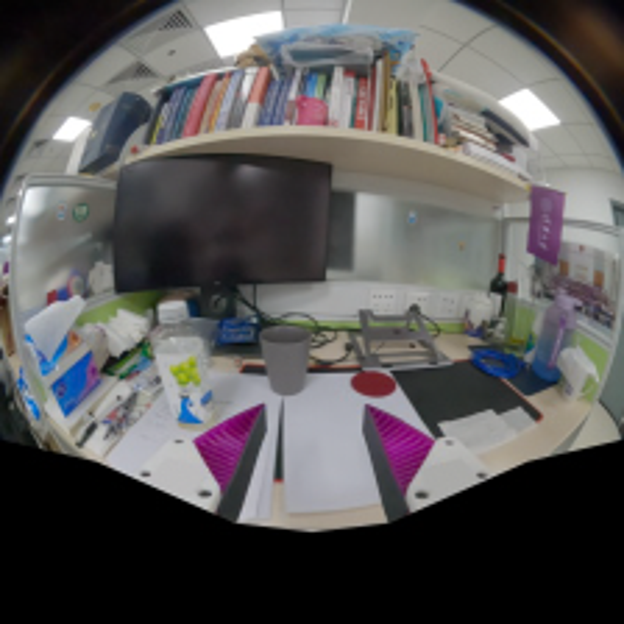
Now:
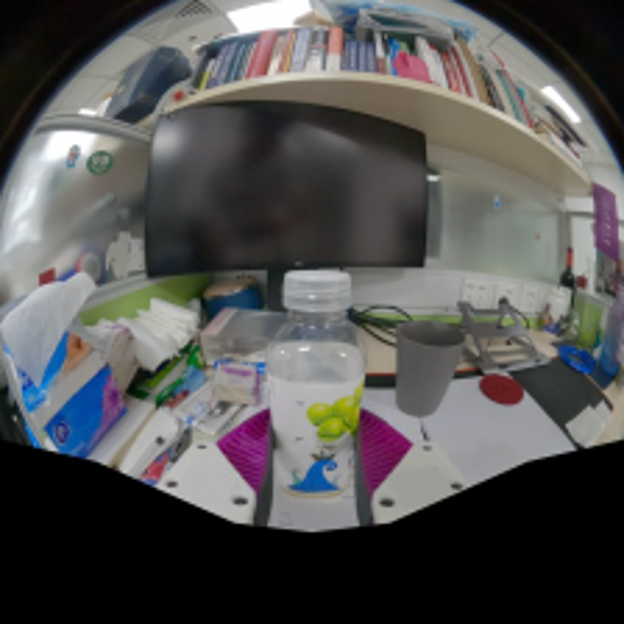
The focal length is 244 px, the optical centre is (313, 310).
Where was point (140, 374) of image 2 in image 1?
[110, 360]
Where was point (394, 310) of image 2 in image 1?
[306, 317]
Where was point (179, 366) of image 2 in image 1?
[136, 355]
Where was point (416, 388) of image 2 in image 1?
[274, 372]
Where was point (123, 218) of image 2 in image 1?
[99, 250]
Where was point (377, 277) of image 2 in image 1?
[290, 289]
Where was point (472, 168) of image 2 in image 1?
[387, 188]
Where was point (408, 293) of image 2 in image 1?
[317, 303]
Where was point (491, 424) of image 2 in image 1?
[345, 409]
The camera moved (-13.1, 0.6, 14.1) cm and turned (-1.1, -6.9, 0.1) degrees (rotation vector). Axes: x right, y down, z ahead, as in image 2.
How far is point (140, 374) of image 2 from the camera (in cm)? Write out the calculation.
In image 1: (110, 360)
Lens distortion: too large to triangulate
Estimated depth ≈ 29.8 cm
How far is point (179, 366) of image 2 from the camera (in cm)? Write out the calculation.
In image 1: (136, 355)
Lens distortion: too large to triangulate
Estimated depth ≈ 33.5 cm
